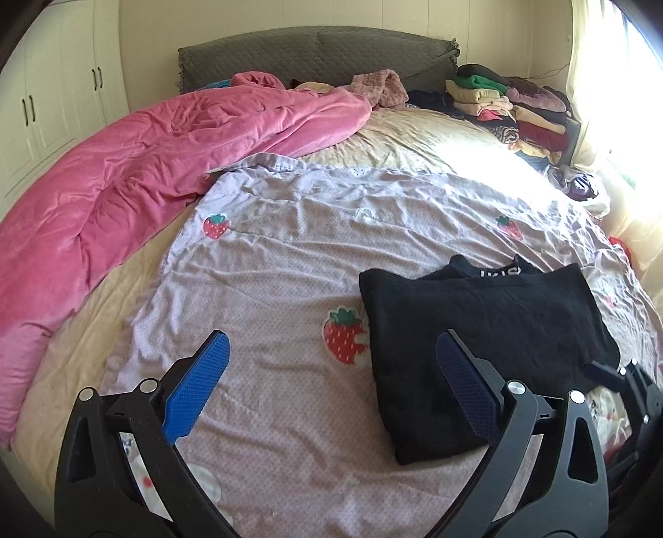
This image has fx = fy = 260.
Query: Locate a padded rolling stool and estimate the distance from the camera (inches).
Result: Not in this picture.
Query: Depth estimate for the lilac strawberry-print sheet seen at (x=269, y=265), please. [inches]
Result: 14.0 inches.
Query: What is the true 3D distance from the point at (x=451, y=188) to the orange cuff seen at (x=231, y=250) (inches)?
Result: Not visible.
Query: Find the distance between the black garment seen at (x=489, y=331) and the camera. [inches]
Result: 9.8 inches.
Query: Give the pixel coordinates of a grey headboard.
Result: (x=315, y=54)
